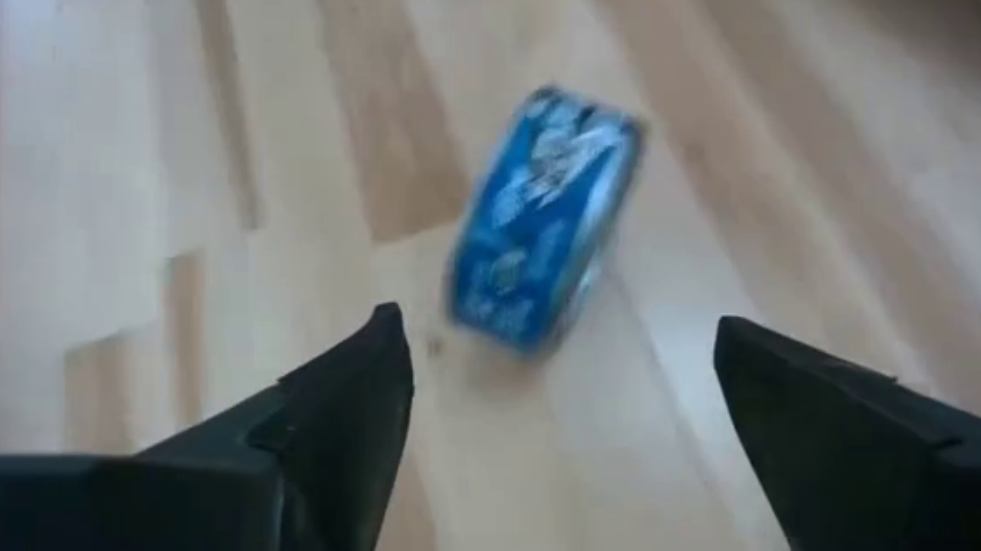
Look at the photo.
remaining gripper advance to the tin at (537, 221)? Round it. About 0.06 m, forward only.
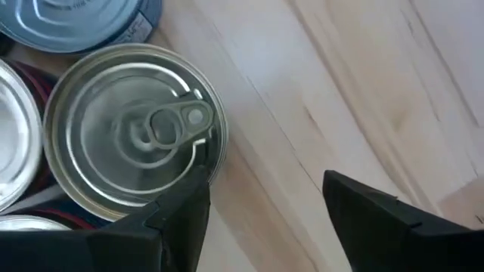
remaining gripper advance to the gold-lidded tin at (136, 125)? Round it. About 0.02 m, forward only.
